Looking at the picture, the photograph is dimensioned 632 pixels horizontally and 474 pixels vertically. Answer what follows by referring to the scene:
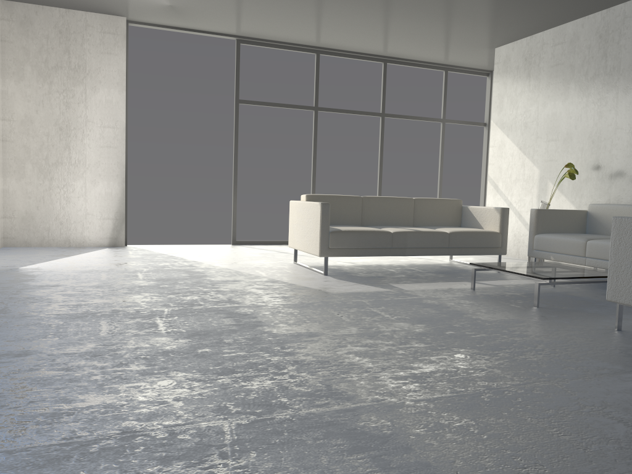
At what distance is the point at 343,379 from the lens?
6.42ft

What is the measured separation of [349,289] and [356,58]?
4259mm

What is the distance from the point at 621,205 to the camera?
4.77 metres

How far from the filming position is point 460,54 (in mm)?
6977

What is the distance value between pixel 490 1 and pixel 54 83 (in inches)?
175

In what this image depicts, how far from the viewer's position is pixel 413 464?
1.35 metres

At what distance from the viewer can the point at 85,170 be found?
5910 millimetres

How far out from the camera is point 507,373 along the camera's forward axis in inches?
82.2

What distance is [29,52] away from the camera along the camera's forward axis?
5628 mm

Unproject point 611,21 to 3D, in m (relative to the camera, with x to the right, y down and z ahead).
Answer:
(2.78, -2.02, 5.14)

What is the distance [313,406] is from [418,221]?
3900mm

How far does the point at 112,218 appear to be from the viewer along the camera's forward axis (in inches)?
238

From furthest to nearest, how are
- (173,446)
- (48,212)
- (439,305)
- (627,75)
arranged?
(48,212)
(627,75)
(439,305)
(173,446)

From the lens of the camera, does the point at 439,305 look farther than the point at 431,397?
Yes

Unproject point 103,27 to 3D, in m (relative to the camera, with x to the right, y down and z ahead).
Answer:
(-2.27, -2.24, 5.85)

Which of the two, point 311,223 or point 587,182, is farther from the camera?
point 587,182

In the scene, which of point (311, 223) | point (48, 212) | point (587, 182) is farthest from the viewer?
point (48, 212)

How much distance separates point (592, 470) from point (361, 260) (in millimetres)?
4275

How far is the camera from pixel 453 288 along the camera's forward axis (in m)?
4.02

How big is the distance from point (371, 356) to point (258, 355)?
0.46 meters

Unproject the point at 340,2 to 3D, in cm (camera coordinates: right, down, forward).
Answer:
(23, -225, 525)

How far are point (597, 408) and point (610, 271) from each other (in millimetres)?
1275

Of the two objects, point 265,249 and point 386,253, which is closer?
point 386,253
